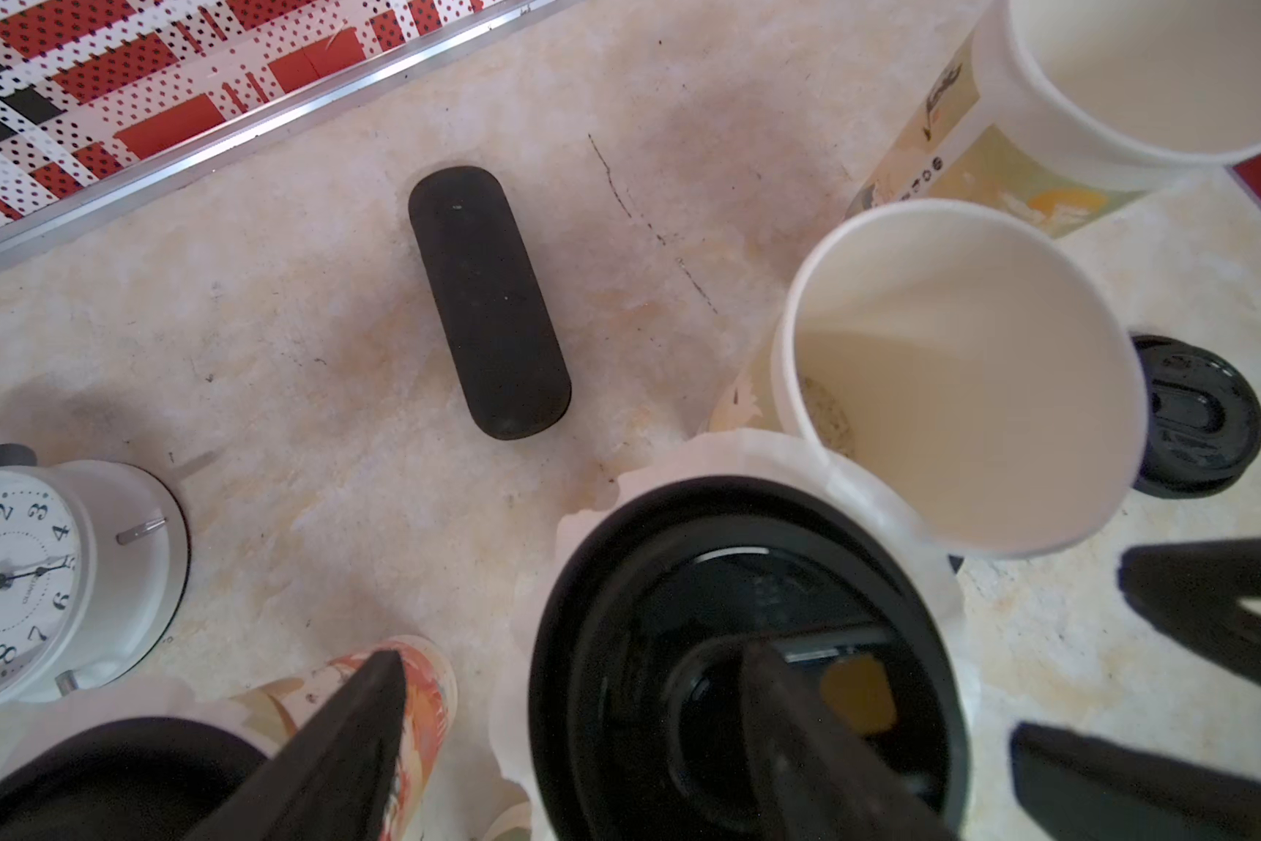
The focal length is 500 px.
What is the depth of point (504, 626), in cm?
27.1
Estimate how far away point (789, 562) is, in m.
0.100
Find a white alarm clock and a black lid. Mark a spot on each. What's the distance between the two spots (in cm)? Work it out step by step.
White alarm clock: pixel (27, 582), depth ≈ 23.9 cm
Black lid: pixel (725, 564), depth ≈ 9.9 cm
Gap in the image plane ≈ 29.8 cm
Depth gap = 23.9 − 9.9 = 14.0 cm
Distance = √(gap in the image plane² + depth gap²) = √(29.8² + 14.0²) = 32.9 cm
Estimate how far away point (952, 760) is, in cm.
9.0
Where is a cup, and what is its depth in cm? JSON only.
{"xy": [1155, 76], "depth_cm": 17.4}
